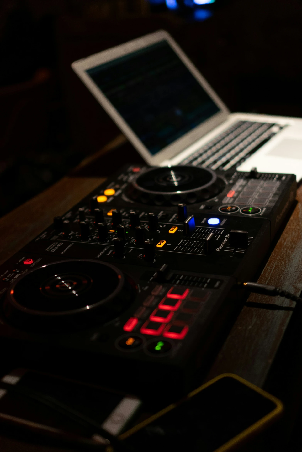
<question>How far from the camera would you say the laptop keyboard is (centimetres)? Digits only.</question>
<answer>104</answer>
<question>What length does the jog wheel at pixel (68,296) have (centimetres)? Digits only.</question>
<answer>14</answer>
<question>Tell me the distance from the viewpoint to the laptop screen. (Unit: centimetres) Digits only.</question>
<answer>108</answer>
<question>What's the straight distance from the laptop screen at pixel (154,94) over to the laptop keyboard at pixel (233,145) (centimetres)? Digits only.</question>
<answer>16</answer>
